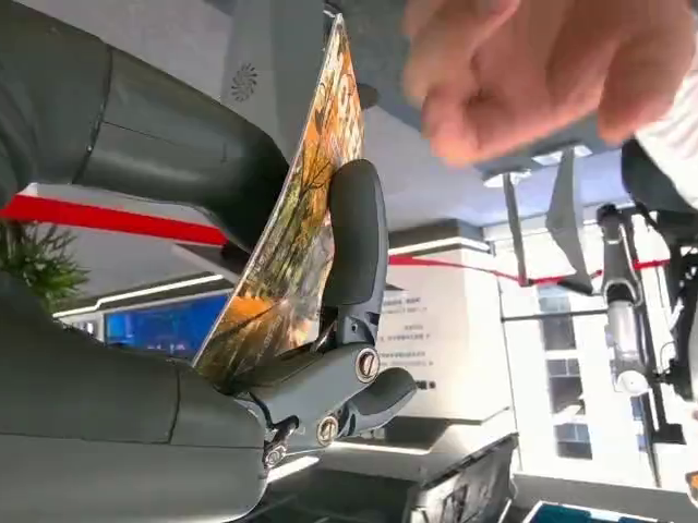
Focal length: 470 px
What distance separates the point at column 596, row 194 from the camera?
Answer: 4.8 meters
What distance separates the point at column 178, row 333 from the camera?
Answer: 6.1 meters
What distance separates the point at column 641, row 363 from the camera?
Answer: 1.5 meters
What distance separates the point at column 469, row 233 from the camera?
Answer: 5.5 meters
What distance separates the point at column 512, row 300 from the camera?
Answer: 5.7 meters
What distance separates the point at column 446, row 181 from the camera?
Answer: 4.0 meters
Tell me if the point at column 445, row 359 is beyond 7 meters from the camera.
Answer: no
